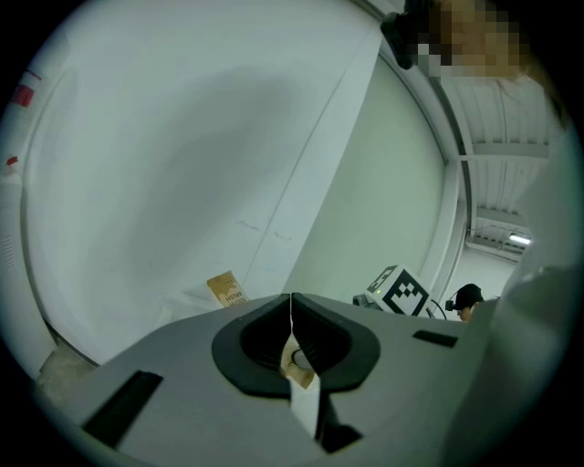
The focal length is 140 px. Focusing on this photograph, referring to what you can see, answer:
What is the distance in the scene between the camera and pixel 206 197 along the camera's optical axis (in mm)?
220

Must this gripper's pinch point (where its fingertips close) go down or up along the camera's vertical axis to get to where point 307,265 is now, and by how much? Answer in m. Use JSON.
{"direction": "down", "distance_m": 0.072}

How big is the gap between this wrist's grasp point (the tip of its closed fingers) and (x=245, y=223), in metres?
0.189

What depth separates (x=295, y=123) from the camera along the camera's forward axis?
0.827ft

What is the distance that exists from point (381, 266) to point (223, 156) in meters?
0.856

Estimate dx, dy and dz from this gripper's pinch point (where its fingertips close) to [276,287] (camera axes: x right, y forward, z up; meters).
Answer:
(-0.043, 0.195, -0.077)

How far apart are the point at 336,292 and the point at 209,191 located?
609mm

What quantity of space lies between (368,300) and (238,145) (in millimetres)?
338

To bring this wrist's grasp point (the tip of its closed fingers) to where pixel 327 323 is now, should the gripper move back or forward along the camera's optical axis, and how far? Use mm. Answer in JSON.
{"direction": "back", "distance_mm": 45}

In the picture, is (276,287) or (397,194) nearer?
(276,287)

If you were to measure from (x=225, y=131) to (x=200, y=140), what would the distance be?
0.049 m

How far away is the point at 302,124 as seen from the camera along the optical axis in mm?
258

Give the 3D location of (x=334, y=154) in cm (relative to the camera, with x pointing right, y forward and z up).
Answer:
(10.1, 29.6, 18.5)

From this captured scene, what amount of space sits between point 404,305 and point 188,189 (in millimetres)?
358

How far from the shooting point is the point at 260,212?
0.263m

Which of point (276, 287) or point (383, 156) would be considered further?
point (383, 156)

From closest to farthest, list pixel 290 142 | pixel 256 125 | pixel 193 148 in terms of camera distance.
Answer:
pixel 193 148 < pixel 256 125 < pixel 290 142

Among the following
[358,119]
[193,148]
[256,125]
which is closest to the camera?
[193,148]

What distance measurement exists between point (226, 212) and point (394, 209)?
0.796 metres

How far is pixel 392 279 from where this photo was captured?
0.136 meters

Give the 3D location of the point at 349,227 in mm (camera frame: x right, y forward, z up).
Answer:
(232, 537, 18)

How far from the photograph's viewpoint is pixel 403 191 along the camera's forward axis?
662mm

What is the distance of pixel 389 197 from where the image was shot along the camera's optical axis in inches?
24.05

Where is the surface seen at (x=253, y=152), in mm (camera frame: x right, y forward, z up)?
(-74, 236, 151)

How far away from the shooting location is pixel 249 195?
0.250 meters

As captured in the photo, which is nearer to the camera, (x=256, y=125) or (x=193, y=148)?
(x=193, y=148)

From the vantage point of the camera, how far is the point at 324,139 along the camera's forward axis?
0.281 meters
